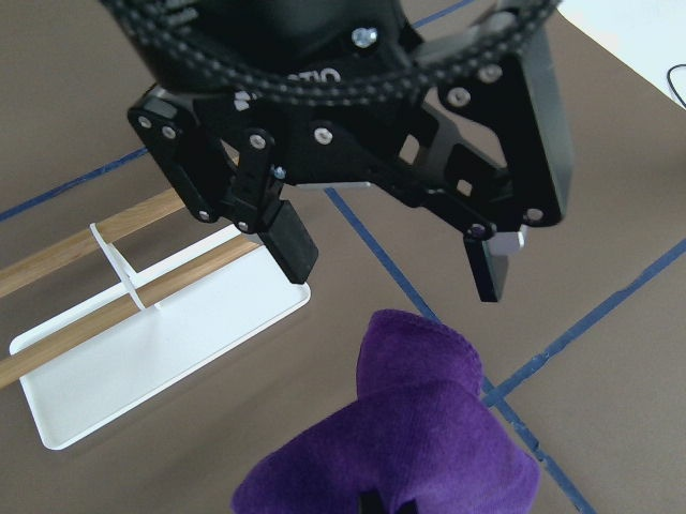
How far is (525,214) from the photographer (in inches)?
6.03

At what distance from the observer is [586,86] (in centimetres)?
58.4

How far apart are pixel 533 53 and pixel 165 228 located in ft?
1.404

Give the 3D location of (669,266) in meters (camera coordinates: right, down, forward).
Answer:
(0.312, 0.010, 0.474)

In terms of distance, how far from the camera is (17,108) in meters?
0.558

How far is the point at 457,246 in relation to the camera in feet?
1.576

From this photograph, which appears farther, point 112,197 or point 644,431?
point 112,197

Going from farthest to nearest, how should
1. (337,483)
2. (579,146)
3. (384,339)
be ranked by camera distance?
(579,146)
(384,339)
(337,483)

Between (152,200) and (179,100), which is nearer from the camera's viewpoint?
(179,100)

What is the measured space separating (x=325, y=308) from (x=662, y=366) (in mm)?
298

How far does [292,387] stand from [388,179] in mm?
298

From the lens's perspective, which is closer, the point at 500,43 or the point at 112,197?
the point at 500,43

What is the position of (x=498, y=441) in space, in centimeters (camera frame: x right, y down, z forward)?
(5.3, 6.3, 16.8)

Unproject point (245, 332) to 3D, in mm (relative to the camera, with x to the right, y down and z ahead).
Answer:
(-87, 68, 438)

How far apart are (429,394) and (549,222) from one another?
0.220 ft

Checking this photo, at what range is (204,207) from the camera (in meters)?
0.186

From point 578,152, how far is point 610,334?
0.207 meters

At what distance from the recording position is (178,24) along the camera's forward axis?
0.121 metres

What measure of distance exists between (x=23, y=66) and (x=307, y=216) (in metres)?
0.404

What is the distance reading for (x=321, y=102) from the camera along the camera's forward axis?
13.0 centimetres

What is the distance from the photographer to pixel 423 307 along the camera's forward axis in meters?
0.450

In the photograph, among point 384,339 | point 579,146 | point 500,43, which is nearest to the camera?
point 500,43

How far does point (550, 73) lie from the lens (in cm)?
12.6
